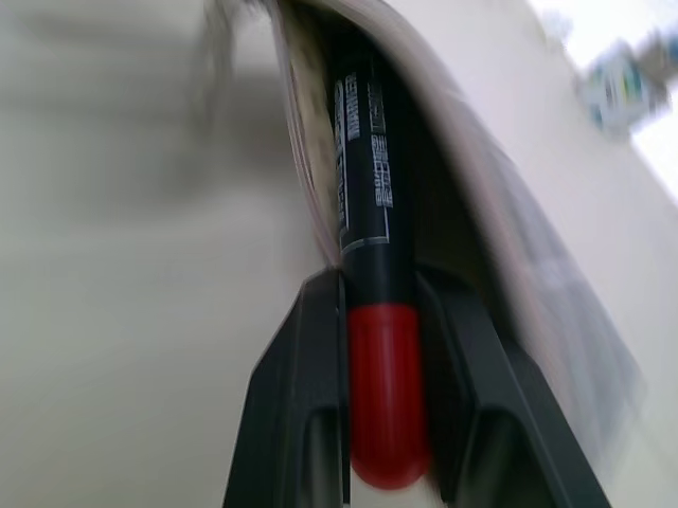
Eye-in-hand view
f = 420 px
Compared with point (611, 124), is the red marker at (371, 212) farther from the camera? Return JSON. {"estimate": false}
